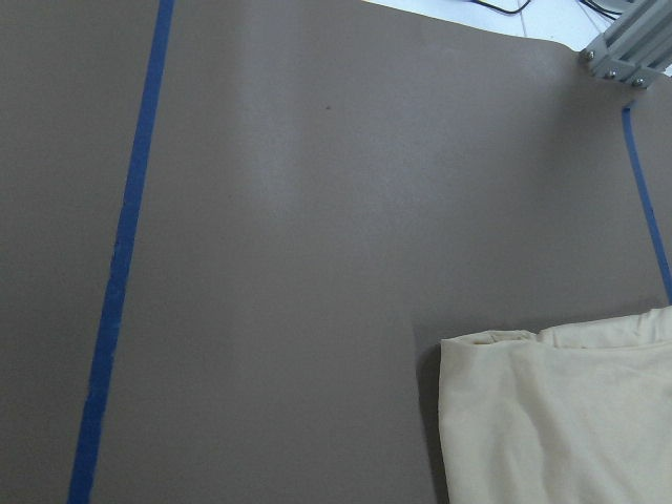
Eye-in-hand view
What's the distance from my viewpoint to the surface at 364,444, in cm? 27.3 centimetres.
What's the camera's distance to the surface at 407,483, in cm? 27.3 centimetres.
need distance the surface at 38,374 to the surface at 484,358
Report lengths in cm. 24.8 centimetres.
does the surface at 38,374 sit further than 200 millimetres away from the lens Yes.
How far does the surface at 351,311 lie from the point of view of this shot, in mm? 300 millimetres.
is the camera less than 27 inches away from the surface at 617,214 Yes.
